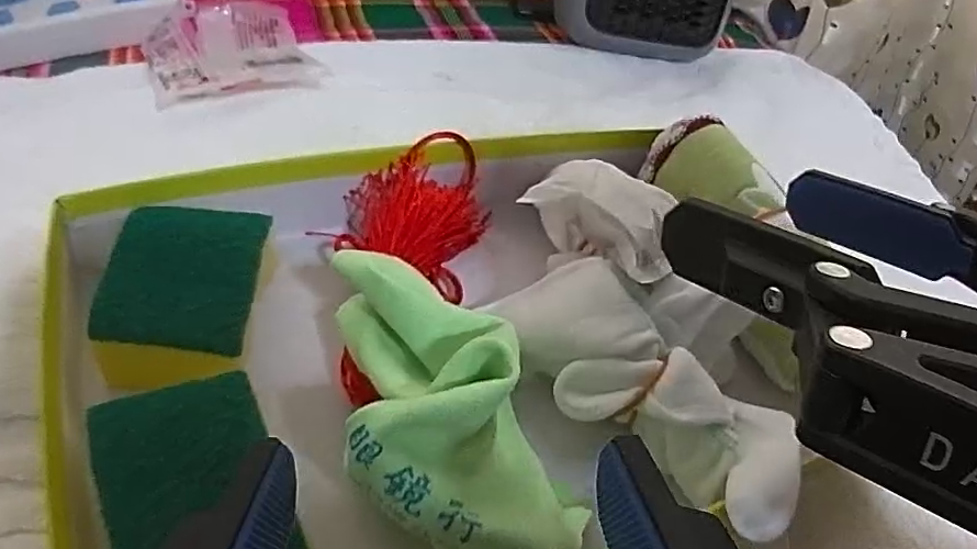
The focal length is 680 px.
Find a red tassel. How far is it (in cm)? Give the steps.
Position in the image: (418, 217)
Endpoints: (365, 177), (485, 231)
Span in the image = √((485 - 365)² + (231 - 177)²) = 132 px
Physical span ≈ 4.7 cm
Depth = focal length · physical span / span in the image = 680 · 4.7 / 132 = 24.2 cm
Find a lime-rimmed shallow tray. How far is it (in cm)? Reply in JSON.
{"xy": [51, 388], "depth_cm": 15.3}
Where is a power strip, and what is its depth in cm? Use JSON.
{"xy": [7, 36], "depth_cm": 30.0}
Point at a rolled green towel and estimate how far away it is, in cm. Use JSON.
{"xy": [715, 168], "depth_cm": 24.1}
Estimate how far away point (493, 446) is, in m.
0.16
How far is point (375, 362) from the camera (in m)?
0.17
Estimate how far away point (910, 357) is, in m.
0.08
